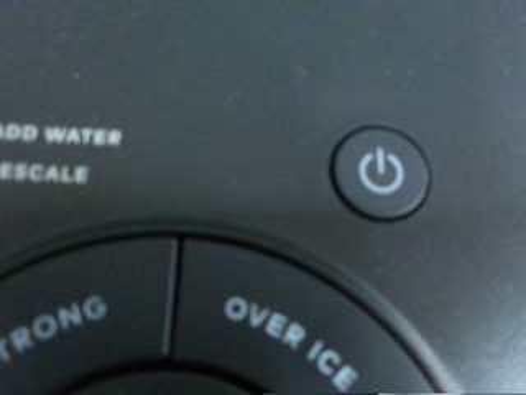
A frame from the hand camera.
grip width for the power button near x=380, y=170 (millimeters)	12
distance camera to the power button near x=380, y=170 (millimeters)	62
